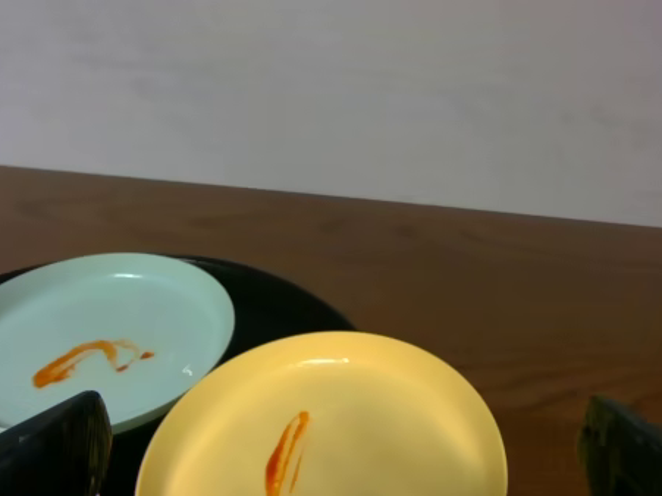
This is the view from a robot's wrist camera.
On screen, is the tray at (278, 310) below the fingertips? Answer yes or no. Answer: No
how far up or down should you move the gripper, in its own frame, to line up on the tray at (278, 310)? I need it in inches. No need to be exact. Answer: 5 down
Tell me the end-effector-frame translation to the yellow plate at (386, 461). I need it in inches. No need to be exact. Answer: 1 right, then 5 down, then 5 forward
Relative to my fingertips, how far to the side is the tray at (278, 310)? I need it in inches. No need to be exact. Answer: 2 left
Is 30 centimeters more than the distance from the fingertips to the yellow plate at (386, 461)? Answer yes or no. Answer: Yes
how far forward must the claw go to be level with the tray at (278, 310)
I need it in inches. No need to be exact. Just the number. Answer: 10
